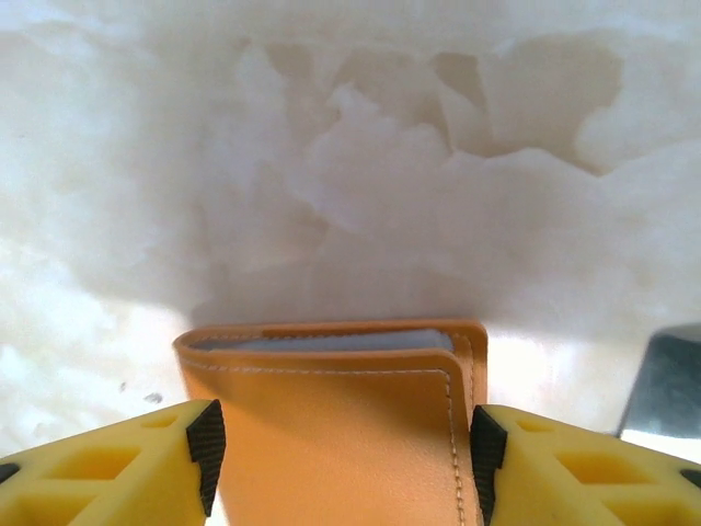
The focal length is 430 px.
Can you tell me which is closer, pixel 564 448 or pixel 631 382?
pixel 564 448

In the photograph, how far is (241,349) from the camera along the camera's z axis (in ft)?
0.364

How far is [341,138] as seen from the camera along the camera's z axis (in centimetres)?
9.9

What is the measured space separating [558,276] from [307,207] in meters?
0.065

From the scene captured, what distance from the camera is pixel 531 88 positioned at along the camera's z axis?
93 millimetres

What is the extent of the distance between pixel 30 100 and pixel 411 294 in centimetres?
10.4

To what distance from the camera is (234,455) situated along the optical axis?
114mm

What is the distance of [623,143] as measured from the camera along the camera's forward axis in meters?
0.095

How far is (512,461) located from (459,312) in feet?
0.147

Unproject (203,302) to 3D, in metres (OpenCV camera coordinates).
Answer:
(-0.038, 0.010, 0.117)

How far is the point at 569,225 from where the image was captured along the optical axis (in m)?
0.103

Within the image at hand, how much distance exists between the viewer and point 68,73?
9.8cm

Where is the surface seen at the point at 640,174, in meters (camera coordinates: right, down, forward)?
(0.068, -0.021, 0.098)

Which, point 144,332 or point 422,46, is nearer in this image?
point 422,46

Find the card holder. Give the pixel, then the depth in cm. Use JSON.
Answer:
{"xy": [334, 422], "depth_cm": 10.5}

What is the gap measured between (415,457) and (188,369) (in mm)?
60

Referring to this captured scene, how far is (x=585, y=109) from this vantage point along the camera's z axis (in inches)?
3.68

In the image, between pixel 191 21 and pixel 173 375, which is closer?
pixel 191 21
